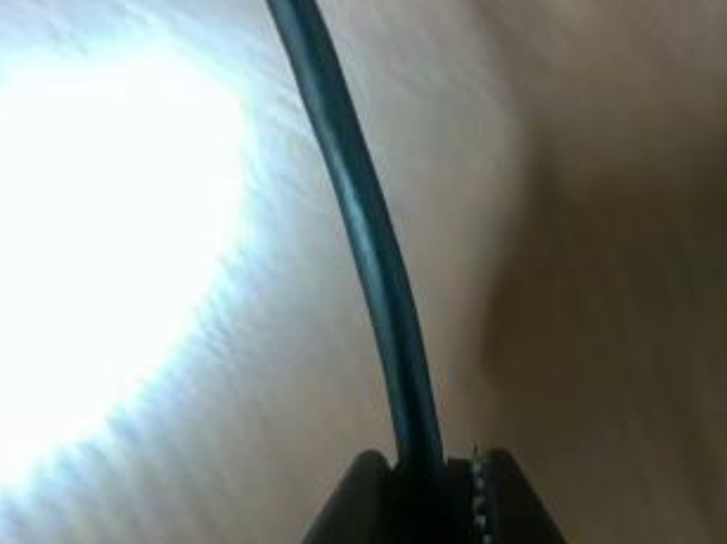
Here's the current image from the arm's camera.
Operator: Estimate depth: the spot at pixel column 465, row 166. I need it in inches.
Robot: Close to 4.5 inches.
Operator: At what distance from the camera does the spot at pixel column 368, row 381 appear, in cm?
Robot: Somewhere near 12.8 centimeters.
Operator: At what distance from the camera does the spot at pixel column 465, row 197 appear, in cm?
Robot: 11.7 centimeters from the camera.
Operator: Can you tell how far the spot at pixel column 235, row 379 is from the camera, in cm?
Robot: The camera is 13.0 centimeters from the spot at pixel column 235, row 379.
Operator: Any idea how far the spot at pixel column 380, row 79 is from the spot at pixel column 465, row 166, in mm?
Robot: Looks like 18 millimeters.
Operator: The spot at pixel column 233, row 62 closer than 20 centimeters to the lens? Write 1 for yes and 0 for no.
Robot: 1
